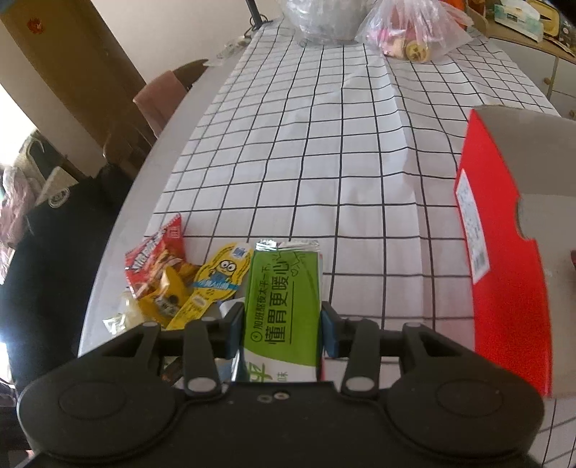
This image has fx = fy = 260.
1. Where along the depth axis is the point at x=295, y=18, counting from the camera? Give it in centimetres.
44.6 centimetres, roughly.
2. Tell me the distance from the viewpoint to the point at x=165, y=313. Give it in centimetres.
It's about 24.1 centimetres away.
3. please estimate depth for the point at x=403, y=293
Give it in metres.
Looks like 0.211 metres.
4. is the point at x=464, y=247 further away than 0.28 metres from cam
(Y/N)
N
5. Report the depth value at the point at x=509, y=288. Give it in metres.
Around 0.121 metres.
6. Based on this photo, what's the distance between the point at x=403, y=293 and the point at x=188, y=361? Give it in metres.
I'd say 0.194 metres.
